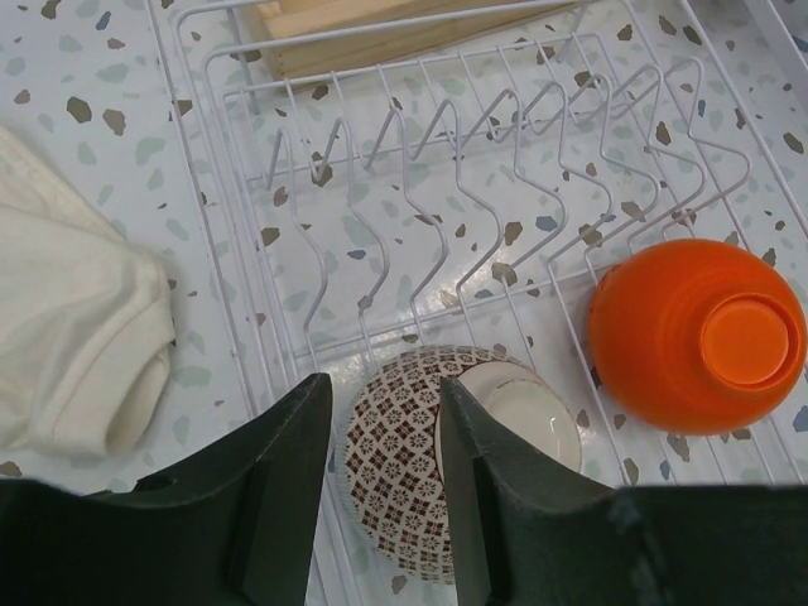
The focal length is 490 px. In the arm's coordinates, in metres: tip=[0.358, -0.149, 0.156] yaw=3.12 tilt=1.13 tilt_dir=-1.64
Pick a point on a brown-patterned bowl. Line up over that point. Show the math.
Brown-patterned bowl: at (404, 469)
Spot straight below the gripper: (374, 408)
Offset right in the picture ≈ 0.012 m
Offset up in the picture ≈ -0.026 m
Picture right, in the arm's axes = (cos(yaw), sin(yaw)) = (cos(3.12), sin(3.12)) = (-1.000, 0.022)
Picture up, in the arm's axes = (-sin(yaw), cos(yaw)) = (-0.022, -1.000)
Move = offset right * picture right + offset up * picture up = 0.012 * (-1.000, 0.022) + (-0.026) * (-0.022, -1.000) = (-0.011, 0.026) m
Goal = tip + move = (0.358, -0.149) + (-0.011, 0.026) = (0.347, -0.123) m
Length of the move = sqrt((-0.011)^2 + 0.026^2) = 0.028 m
Lined up to begin with (within 0.02 m)? 0.028 >= 0.02, so no
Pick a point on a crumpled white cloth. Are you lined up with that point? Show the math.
Crumpled white cloth: at (76, 322)
Spot straight below the gripper: (374, 408)
Offset right in the picture ≈ -0.149 m
Offset up in the picture ≈ 0.042 m
Picture right, in the arm's axes = (cos(yaw), sin(yaw)) = (cos(3.12), sin(3.12)) = (-1.000, 0.022)
Picture up, in the arm's axes = (-sin(yaw), cos(yaw)) = (-0.022, -1.000)
Move = offset right * picture right + offset up * picture up = -0.149 * (-1.000, 0.022) + 0.042 * (-0.022, -1.000) = (0.148, -0.045) m
Goal = tip + move = (0.358, -0.149) + (0.148, -0.045) = (0.506, -0.194) m
Length of the move = sqrt(0.148^2 + (-0.045)^2) = 0.155 m
Lined up (within 0.02 m)? 0.155 >= 0.02, so no
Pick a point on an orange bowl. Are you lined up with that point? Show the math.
Orange bowl: at (697, 333)
Spot straight below the gripper: (374, 408)
Offset right in the picture ≈ 0.152 m
Offset up in the picture ≈ 0.035 m
Picture right, in the arm's axes = (cos(yaw), sin(yaw)) = (cos(3.12), sin(3.12)) = (-1.000, 0.022)
Picture up, in the arm's axes = (-sin(yaw), cos(yaw)) = (-0.022, -1.000)
Move = offset right * picture right + offset up * picture up = 0.152 * (-1.000, 0.022) + 0.035 * (-0.022, -1.000) = (-0.153, -0.032) m
Goal = tip + move = (0.358, -0.149) + (-0.153, -0.032) = (0.205, -0.181) m
Length of the move = sqrt((-0.153)^2 + (-0.032)^2) = 0.156 m
Lined up (within 0.02 m)? 0.156 >= 0.02, so no
